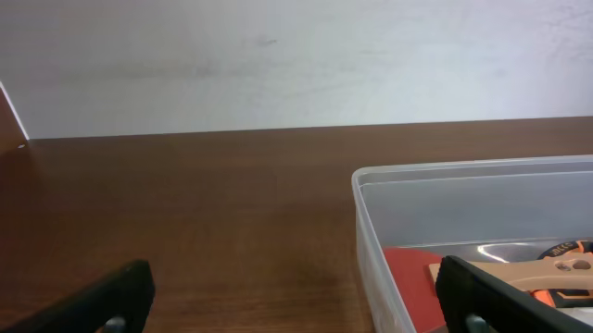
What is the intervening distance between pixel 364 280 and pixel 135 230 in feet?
0.92

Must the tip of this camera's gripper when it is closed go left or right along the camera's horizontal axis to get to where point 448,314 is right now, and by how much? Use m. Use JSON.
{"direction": "right", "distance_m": 0.046}

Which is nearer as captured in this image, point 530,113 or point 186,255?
point 186,255

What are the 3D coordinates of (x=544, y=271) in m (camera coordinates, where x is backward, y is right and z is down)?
(-0.247, 0.204, 0.087)

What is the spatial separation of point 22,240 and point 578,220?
25.09 inches

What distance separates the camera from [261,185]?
450 millimetres

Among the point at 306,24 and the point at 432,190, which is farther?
the point at 306,24

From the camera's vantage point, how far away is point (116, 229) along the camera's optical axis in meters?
0.38

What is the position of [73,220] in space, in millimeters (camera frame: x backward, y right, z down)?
(-393, -296, 70)

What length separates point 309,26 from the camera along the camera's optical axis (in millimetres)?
542

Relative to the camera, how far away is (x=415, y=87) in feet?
1.95

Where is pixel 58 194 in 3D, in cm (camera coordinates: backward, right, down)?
(-44.9, -36.1, 4.1)

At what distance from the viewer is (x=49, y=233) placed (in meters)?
0.37

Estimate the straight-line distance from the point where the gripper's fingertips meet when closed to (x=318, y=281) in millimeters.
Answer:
218

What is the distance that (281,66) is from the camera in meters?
0.57

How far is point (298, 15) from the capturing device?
21.00 inches

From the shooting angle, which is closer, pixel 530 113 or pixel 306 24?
pixel 306 24

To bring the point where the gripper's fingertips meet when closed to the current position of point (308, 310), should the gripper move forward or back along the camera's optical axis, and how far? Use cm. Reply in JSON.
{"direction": "forward", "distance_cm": 17.6}

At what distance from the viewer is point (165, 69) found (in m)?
0.58

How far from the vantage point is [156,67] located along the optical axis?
0.57 metres

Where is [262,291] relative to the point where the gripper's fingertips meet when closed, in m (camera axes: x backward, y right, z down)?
(-0.194, -0.033, 0.086)

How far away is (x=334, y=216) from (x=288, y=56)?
335 millimetres

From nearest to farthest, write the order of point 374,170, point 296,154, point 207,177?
point 374,170 → point 207,177 → point 296,154

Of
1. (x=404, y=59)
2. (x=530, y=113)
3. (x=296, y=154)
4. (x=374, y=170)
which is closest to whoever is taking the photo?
(x=374, y=170)

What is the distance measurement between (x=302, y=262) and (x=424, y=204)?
13.9cm

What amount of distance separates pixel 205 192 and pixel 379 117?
1.258ft

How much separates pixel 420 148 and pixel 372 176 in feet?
0.94
